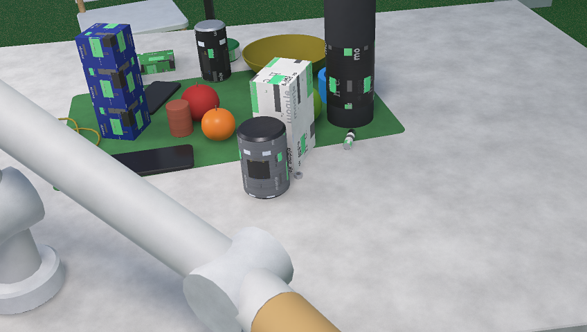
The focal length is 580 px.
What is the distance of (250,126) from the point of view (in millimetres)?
865

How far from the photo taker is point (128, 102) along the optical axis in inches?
40.81

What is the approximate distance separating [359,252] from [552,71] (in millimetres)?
705

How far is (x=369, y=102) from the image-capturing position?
1.05 m

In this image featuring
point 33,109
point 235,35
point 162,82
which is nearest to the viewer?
point 33,109

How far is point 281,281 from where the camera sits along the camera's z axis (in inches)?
21.82

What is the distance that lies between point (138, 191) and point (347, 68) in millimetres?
526

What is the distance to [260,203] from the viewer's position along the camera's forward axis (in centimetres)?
88.6

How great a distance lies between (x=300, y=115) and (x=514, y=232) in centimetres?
36.5

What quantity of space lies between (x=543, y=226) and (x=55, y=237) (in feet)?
2.28

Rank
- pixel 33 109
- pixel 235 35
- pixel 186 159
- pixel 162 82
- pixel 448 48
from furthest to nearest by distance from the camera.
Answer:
pixel 235 35, pixel 448 48, pixel 162 82, pixel 186 159, pixel 33 109

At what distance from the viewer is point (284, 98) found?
876 millimetres

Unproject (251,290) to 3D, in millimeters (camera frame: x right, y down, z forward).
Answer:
(-39, 116, 538)

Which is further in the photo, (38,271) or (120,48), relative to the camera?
(120,48)

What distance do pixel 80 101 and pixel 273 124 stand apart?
560mm

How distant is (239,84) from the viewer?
1.25 metres

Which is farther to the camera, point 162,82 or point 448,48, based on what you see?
point 448,48

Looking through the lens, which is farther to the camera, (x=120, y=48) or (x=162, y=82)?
(x=162, y=82)

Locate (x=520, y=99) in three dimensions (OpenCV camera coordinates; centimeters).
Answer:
(43.9, -12.8, 112.0)

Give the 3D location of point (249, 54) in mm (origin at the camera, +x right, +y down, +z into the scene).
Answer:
(-98, -248, 1288)

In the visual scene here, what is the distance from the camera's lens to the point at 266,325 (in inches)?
19.88

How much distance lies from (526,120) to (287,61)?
458mm

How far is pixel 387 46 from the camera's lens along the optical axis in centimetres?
138.4
